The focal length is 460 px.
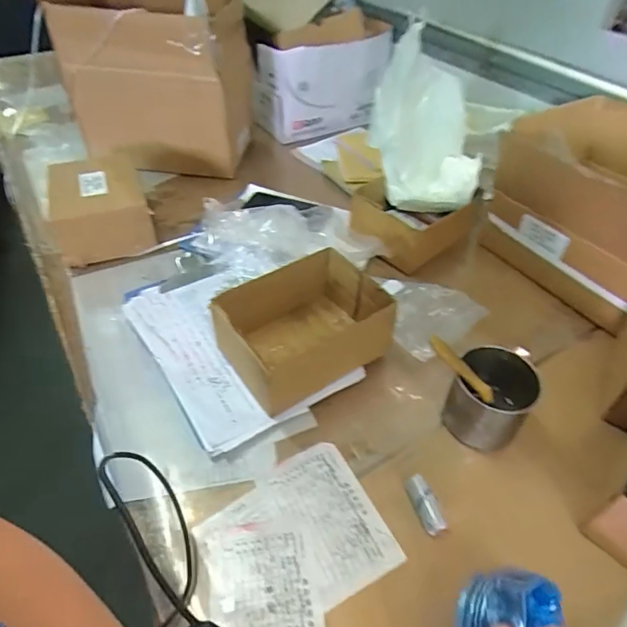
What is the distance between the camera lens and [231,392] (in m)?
0.581

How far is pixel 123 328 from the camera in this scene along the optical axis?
26.26 inches

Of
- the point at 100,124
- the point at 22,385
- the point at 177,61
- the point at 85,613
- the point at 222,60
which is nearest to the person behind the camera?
the point at 85,613

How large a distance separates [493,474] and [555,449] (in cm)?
8.9

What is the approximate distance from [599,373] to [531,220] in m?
0.253

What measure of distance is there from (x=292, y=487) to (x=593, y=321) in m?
0.496

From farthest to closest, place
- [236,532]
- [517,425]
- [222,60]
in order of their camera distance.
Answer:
[222,60]
[517,425]
[236,532]

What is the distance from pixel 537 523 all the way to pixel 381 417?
0.196 metres

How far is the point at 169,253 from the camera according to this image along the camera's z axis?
0.808m

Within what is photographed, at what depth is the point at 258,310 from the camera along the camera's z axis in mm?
638

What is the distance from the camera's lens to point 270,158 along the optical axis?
112.2cm

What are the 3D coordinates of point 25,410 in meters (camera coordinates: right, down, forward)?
(-1.411, 0.477, 2.264)

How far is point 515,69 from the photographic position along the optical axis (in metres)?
0.908

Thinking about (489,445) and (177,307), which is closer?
(489,445)

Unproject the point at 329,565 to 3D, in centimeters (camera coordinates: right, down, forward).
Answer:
(1.6, 24.4, 44.8)

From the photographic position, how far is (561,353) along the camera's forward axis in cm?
64.0

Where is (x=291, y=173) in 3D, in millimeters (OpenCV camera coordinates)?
(-53, -336, 1104)

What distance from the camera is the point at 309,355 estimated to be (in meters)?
0.549

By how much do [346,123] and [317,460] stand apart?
892 millimetres

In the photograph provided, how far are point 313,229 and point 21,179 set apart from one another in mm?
731

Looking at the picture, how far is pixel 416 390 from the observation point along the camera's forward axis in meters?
0.587

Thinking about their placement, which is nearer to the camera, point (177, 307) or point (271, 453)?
point (271, 453)

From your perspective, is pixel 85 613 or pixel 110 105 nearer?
pixel 85 613
